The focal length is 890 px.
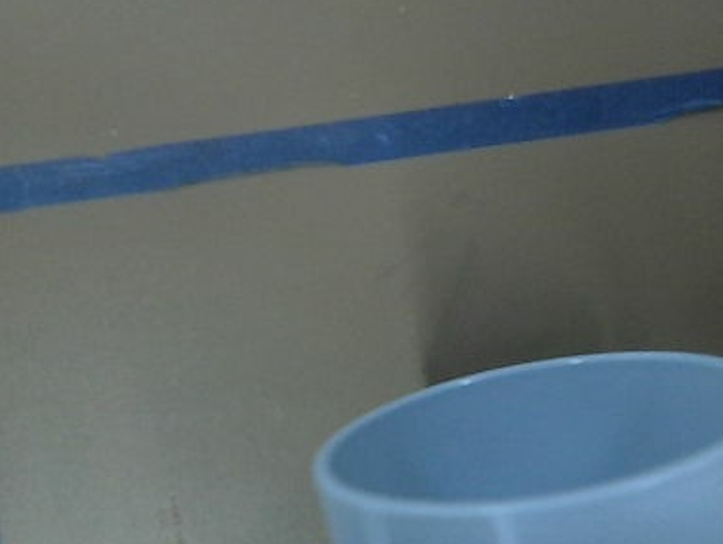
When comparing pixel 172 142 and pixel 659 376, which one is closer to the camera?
pixel 659 376

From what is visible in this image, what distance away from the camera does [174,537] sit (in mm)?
203

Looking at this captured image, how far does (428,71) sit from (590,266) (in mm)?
55

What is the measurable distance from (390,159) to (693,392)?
0.265ft

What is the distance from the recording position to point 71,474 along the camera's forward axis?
8.10 inches

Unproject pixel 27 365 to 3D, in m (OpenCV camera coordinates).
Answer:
(-0.074, 0.021, 0.206)

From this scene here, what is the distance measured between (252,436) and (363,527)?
63 mm

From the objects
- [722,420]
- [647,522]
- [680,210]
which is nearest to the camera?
[647,522]

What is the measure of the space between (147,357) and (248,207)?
4.1 cm

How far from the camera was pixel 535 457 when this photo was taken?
0.180 metres

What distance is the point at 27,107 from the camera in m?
0.205

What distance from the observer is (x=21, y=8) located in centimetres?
20.4

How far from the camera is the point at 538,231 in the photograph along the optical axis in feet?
0.629

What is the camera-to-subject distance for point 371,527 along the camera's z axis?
140mm

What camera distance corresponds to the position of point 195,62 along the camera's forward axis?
200mm

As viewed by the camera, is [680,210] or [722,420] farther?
[680,210]

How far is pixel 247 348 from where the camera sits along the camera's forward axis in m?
0.200

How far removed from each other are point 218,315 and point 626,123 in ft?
0.326

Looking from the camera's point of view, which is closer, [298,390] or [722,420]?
[722,420]

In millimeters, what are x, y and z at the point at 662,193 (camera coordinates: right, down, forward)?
(66, -17, 188)

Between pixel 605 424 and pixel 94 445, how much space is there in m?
0.113

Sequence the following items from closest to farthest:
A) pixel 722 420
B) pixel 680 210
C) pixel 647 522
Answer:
pixel 647 522, pixel 722 420, pixel 680 210

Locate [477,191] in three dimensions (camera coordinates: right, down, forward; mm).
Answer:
(26, -18, 193)
